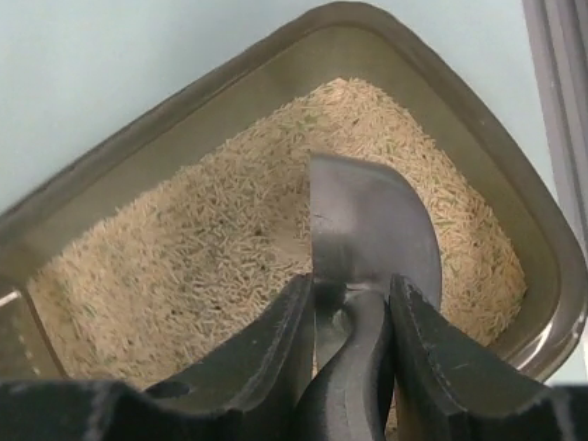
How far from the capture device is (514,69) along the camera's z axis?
1.273 ft

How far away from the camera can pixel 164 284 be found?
376 millimetres

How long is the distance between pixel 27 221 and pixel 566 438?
12.74 inches

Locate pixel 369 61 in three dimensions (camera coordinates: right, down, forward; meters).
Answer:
(0.048, -0.099, 0.341)

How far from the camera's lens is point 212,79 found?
12.10 inches

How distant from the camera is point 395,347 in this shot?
119 millimetres

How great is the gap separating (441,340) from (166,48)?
1.219 ft

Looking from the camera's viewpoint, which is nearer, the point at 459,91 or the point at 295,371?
the point at 295,371

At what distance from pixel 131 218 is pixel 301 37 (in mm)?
175

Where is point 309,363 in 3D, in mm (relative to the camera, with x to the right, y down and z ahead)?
(4, 33, 127)

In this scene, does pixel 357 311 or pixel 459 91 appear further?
pixel 459 91

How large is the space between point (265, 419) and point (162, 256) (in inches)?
12.51

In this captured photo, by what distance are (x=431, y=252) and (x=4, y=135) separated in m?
0.36

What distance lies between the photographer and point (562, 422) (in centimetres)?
3.3

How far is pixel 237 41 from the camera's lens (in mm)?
410

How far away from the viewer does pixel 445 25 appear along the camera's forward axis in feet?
1.31

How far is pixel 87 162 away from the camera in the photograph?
1.038 ft

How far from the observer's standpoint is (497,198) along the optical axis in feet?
1.04

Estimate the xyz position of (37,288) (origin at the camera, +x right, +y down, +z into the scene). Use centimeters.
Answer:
(-17.0, 4.5, 38.4)

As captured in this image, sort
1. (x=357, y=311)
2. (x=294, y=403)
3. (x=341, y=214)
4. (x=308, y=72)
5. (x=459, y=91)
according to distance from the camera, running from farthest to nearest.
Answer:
(x=308, y=72) → (x=459, y=91) → (x=341, y=214) → (x=357, y=311) → (x=294, y=403)

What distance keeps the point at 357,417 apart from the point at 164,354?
0.30 meters

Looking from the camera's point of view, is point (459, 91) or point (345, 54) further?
point (345, 54)

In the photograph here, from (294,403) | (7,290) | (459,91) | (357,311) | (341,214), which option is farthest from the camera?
(7,290)
